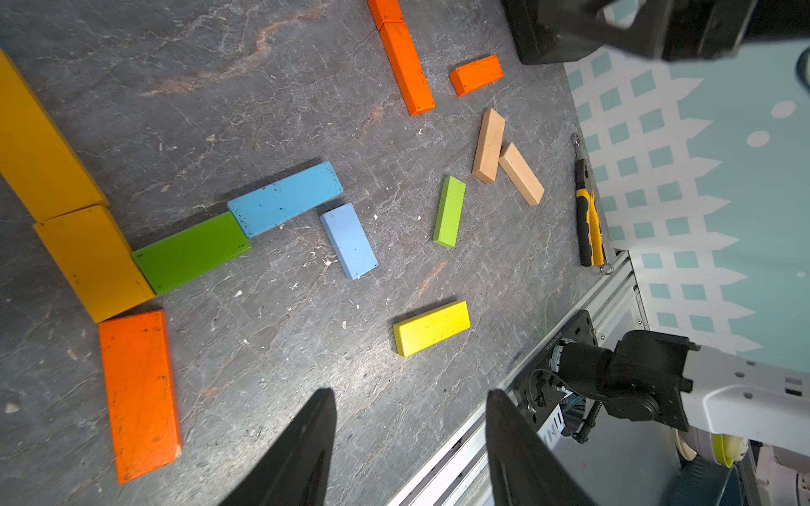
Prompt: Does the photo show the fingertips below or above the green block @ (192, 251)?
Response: Below

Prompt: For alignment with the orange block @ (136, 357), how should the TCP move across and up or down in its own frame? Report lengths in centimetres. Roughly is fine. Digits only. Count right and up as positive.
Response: [-16, -5]

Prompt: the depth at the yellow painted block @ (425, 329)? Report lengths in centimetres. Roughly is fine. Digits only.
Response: 28

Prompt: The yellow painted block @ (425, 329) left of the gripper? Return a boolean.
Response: False

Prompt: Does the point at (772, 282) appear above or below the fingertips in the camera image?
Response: Above

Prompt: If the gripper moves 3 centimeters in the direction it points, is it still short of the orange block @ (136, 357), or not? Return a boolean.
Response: True

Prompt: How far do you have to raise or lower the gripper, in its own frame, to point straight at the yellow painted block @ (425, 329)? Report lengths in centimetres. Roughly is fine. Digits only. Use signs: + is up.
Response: -11

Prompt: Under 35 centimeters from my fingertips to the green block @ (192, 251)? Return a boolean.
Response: True

